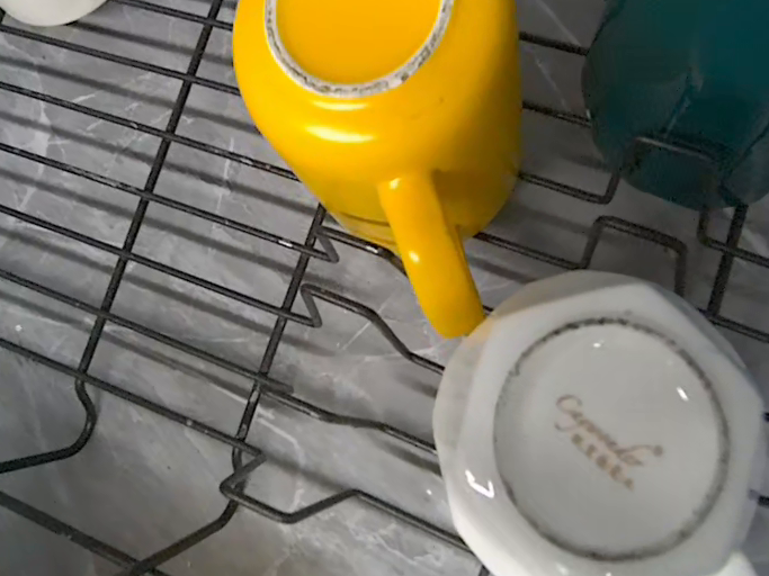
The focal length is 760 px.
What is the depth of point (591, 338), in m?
0.157
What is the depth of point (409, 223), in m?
0.204
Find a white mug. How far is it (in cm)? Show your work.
Location: (599, 404)
Edges: (452, 513), (760, 466)
Size in the image = √((760 - 452)² + (513 - 466)²) = 312 px
True size ≈ 6.1 cm
Distance = focal length × true size / size in the image = 760 × 6.1 / 312 = 14.9 cm
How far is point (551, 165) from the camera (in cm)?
30.3
